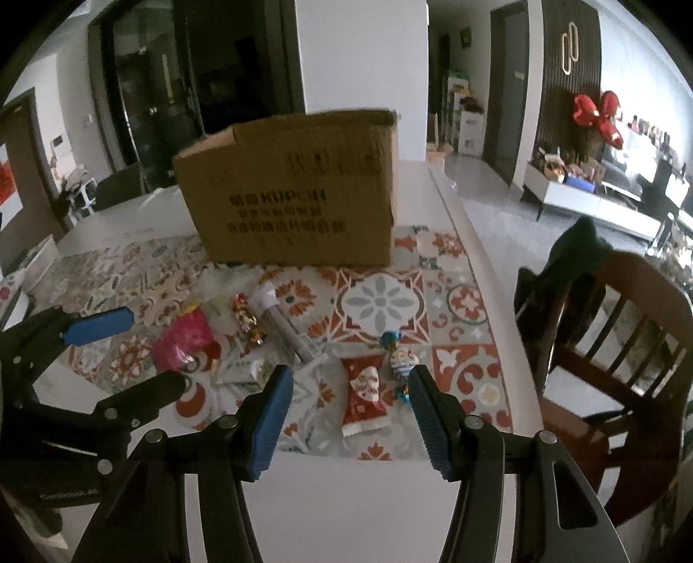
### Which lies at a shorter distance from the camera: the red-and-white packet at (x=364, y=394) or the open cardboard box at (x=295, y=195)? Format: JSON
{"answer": "red-and-white packet"}

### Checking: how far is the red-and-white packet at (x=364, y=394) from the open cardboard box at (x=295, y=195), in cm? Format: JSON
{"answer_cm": 18.2}

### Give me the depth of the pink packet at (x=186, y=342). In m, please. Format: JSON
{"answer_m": 0.211}

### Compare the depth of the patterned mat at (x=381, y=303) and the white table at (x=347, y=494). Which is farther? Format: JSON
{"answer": "patterned mat"}

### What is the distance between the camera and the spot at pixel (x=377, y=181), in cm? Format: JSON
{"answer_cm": 21.2}

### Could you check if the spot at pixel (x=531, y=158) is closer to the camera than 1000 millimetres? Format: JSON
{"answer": false}

